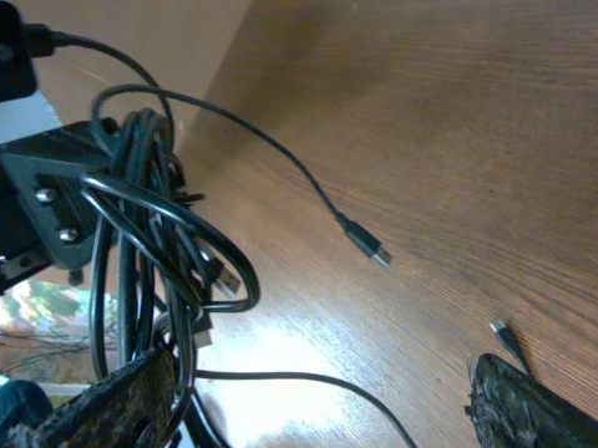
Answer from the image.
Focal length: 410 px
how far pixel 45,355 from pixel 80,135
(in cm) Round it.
About 267 cm, straight-line.
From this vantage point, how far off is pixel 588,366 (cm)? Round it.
24 cm or so.
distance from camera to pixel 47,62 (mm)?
Estimated at 733 mm.
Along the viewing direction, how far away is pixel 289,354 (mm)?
Estimated at 444 mm.
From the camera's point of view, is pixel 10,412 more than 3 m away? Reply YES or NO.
NO.
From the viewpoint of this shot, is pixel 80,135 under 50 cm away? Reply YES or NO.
YES.
